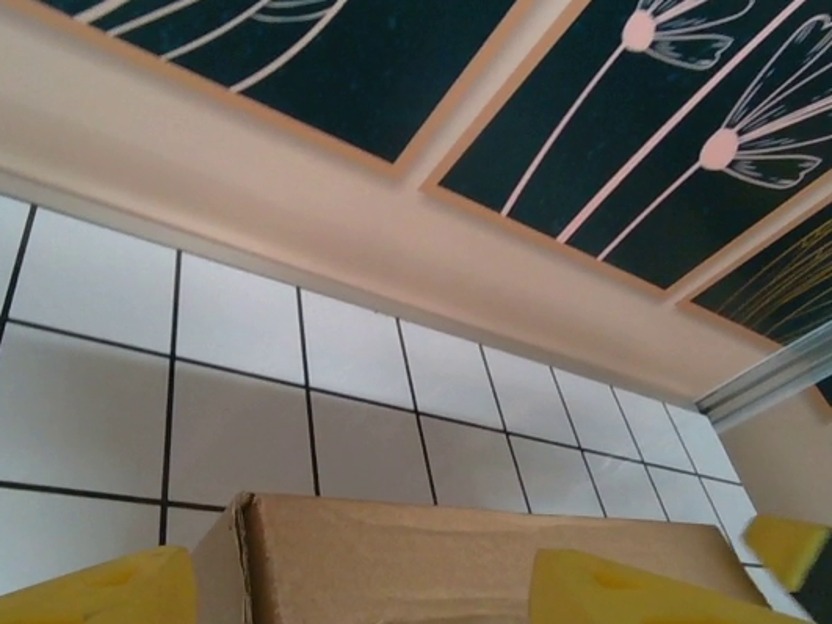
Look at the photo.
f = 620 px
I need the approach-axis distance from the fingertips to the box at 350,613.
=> The axial distance from the jaws to the box at 350,613 is 5.6 centimeters.
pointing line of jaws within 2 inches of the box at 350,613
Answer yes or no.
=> No.
